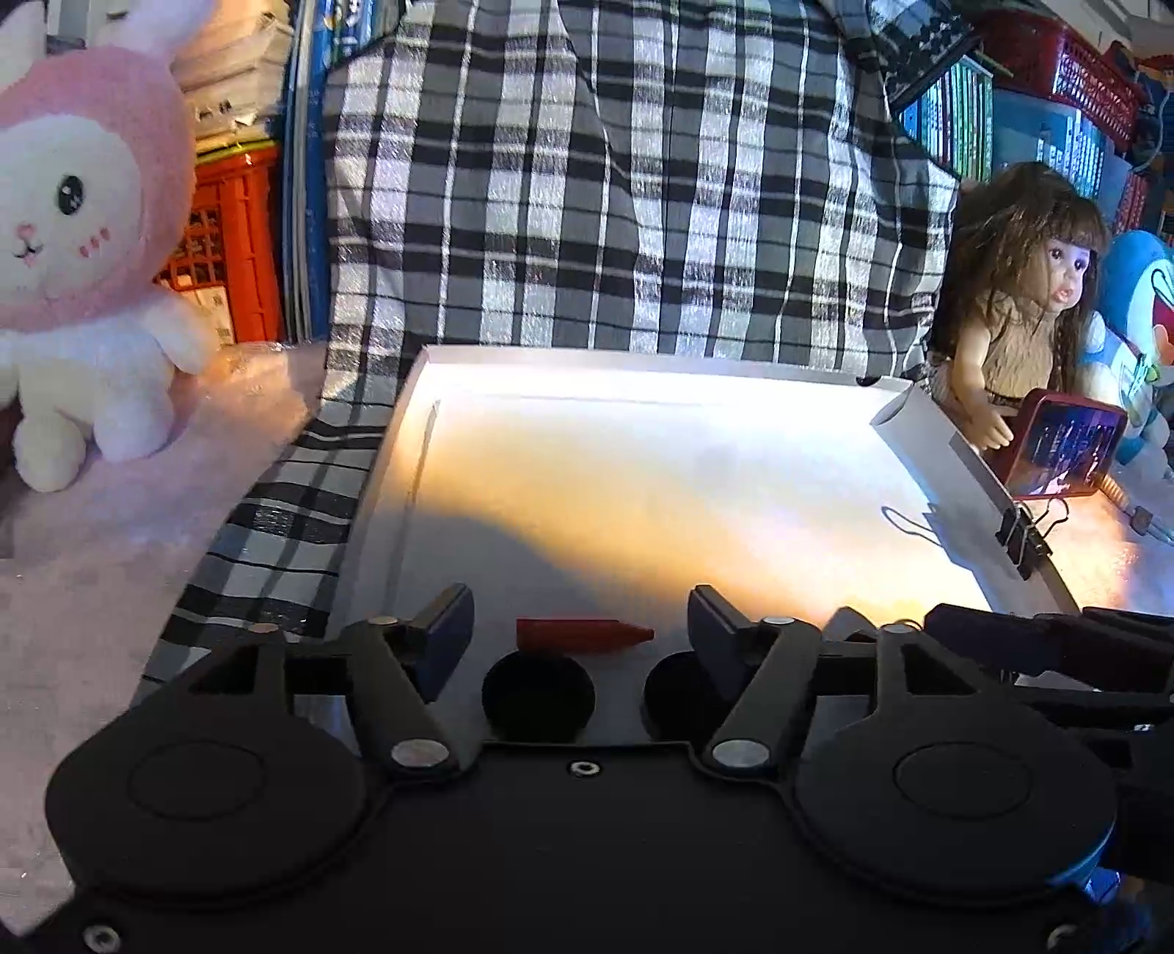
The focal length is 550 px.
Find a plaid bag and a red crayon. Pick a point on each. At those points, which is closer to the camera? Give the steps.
Plaid bag: at (624, 184), depth ≈ 27.8 cm
Red crayon: at (582, 635), depth ≈ 17.7 cm
Comparison: 17.7 < 27.8
Closer: red crayon
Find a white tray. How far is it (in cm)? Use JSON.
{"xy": [660, 470], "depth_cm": 26.2}
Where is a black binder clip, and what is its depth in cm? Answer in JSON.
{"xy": [1021, 540], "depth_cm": 21.1}
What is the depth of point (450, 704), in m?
0.16
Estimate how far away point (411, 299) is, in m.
0.28
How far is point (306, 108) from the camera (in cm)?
25.7
